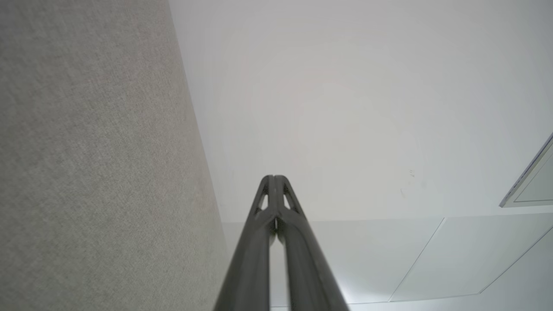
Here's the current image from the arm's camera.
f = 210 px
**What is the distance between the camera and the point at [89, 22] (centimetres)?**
15.1 cm

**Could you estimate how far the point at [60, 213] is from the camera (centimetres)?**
12.7 cm

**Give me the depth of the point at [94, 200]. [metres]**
0.150 m

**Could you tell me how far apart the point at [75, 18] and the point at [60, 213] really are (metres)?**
0.134 m

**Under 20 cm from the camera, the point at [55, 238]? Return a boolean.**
true

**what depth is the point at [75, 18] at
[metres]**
0.140 m

